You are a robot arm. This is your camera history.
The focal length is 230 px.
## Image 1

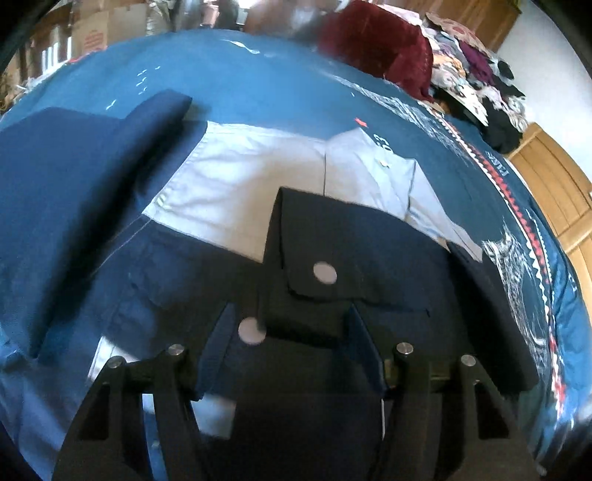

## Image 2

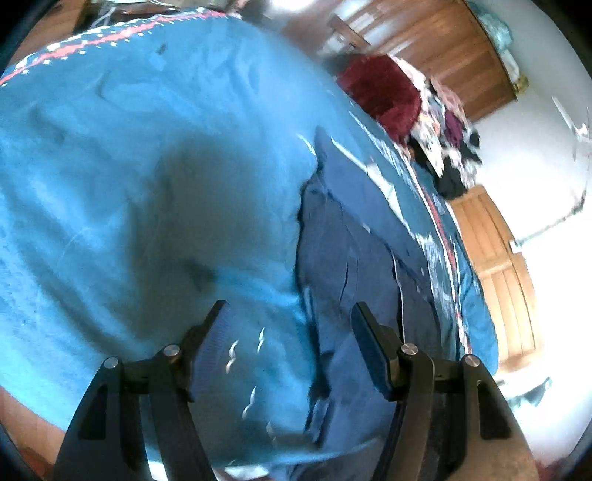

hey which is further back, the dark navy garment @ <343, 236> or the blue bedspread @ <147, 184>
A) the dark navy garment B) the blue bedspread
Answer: A)
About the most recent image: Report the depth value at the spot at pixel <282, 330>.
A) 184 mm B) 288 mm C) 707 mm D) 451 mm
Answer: A)
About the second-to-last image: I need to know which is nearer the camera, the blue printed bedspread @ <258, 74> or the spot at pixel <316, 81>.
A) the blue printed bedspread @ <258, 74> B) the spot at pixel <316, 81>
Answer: A)
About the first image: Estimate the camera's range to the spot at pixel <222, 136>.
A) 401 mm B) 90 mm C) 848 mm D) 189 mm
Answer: D)
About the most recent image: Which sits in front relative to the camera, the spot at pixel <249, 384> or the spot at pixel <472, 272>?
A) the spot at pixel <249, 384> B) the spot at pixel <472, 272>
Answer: A)
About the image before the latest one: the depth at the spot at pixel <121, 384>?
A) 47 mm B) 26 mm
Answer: A)
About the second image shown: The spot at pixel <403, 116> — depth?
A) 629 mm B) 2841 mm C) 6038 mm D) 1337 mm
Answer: D)
